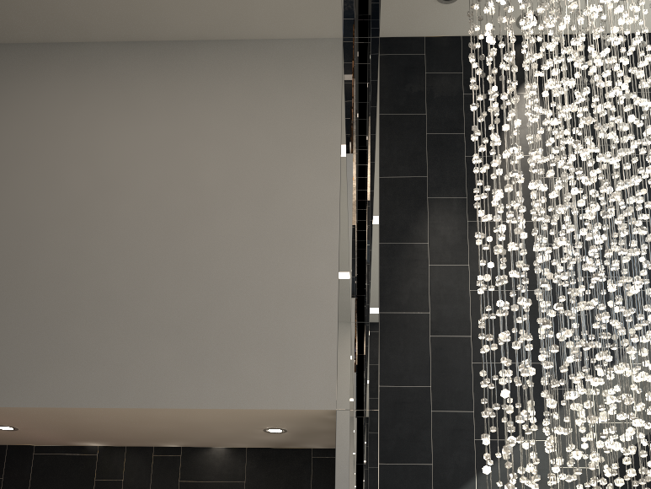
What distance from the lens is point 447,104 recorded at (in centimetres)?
611

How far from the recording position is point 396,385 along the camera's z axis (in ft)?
16.6

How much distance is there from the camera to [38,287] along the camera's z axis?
5534mm

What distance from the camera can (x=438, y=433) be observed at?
16.0 ft

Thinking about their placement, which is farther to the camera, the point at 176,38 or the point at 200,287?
the point at 176,38

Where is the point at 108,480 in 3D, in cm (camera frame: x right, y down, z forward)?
(-191, 202, 608)

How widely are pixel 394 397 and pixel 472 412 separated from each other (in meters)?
0.55

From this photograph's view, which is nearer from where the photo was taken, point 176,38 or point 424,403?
point 424,403

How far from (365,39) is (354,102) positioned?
605 mm

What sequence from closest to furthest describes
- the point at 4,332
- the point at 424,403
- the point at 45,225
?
the point at 424,403 < the point at 4,332 < the point at 45,225

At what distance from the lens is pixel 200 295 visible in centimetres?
544

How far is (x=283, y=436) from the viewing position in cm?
575

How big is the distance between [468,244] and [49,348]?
319cm

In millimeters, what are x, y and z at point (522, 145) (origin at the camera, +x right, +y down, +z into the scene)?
(1517, -733, 5909)

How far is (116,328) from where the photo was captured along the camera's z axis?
5.35 metres

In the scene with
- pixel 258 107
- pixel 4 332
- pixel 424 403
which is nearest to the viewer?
pixel 424 403

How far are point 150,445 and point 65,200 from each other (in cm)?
214

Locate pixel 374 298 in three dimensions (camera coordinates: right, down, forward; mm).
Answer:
(358, 389, 5372)

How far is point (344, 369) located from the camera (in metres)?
5.12

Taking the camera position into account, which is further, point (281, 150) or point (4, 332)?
point (281, 150)

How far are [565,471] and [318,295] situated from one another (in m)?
2.14

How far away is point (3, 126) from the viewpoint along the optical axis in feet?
20.4

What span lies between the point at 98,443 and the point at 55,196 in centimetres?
209
